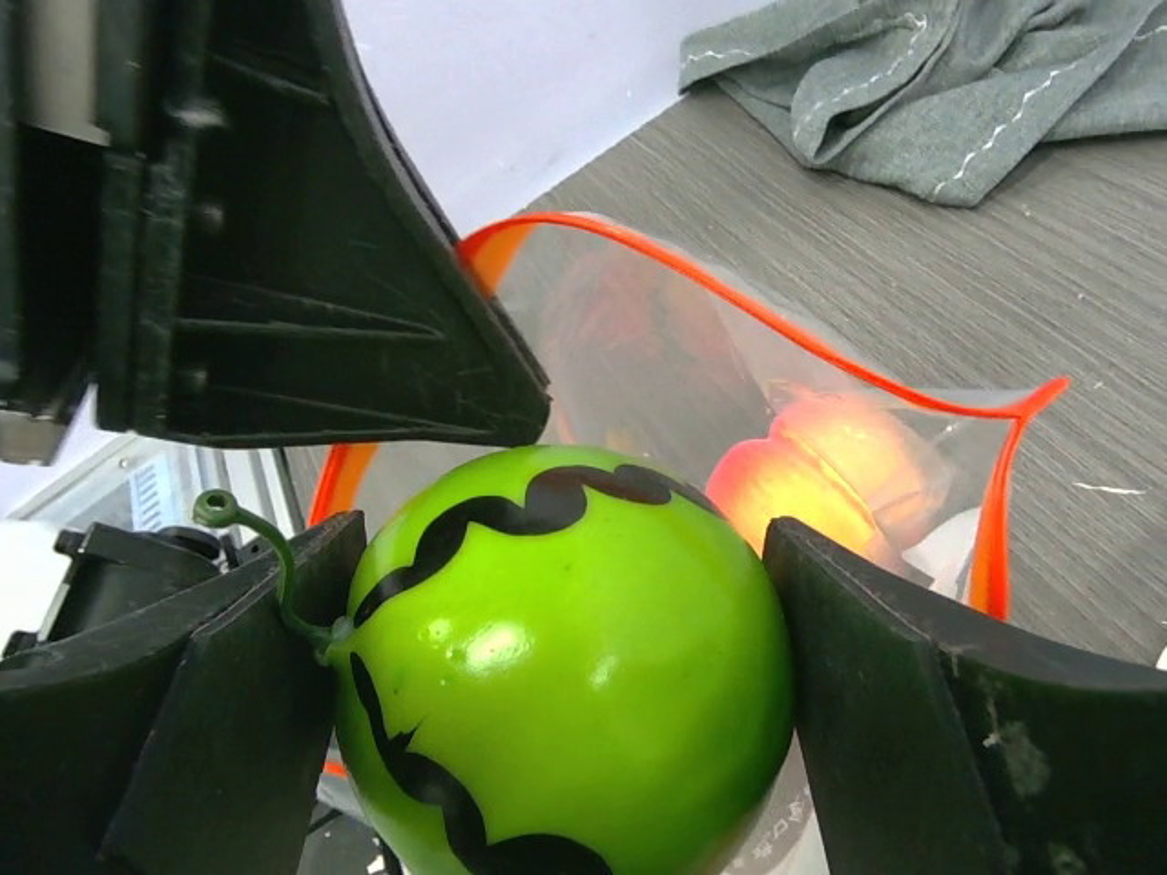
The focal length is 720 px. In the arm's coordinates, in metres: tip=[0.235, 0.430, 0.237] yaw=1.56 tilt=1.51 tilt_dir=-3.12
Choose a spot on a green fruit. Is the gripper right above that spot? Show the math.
Green fruit: pixel (566, 702)
Where the gripper would land: (563, 531)
Gap right in the image: about 0.013 m
Gap up in the image: about -0.045 m
Image right, in the arm's axes = (cos(yaw), sin(yaw)) = (cos(1.56), sin(1.56)) = (0.011, 1.000)
Image up, in the arm's axes = (-sin(yaw), cos(yaw)) = (-1.000, 0.011)
Move = gap right * image right + gap up * image up = 0.013 * (0.011, 1.000) + (-0.045) * (-1.000, 0.011) = (0.045, 0.013) m
Target = tip + move = (0.235, 0.430) + (0.045, 0.013) = (0.280, 0.443) m
Distance to move = sqrt(0.045^2 + 0.013^2) = 0.047 m
Lined up (within 0.02 m)? 0.047 >= 0.02, so no
